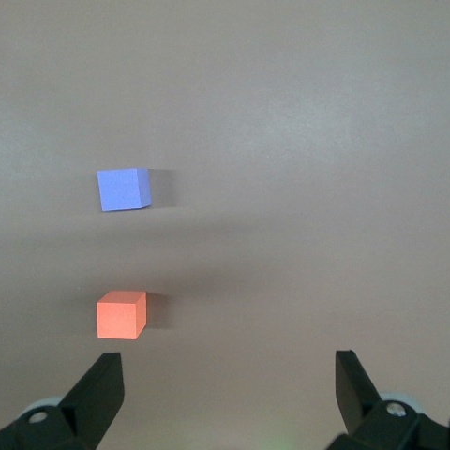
What's the left-right, up-down, front-back correction to get the jaws on the blue block in centimetres?
17.6 left; 7.0 up; 38.4 forward
